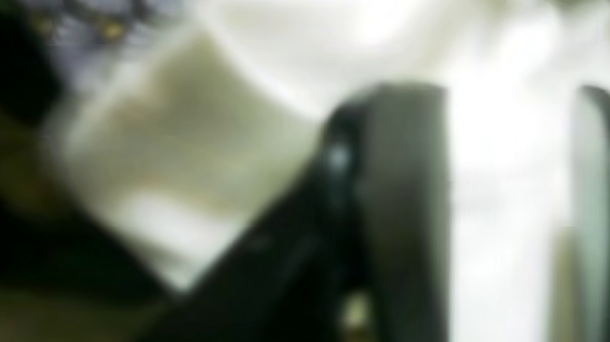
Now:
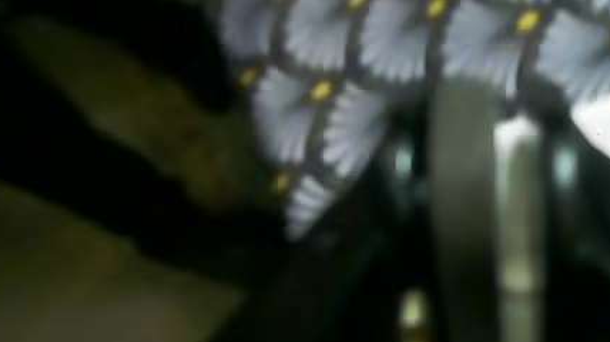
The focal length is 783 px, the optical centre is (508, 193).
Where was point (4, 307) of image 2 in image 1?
out of view
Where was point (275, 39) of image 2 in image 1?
out of view
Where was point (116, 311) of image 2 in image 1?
out of view
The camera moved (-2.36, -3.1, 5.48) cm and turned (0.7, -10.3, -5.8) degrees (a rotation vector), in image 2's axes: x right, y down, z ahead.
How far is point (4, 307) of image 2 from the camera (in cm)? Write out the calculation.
Same point in image 1: out of view, so can't triangulate
Depth ≈ 134.9 cm
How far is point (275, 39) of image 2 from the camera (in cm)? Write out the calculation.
Same point in image 1: out of view, so can't triangulate
Depth ≈ 22.4 cm
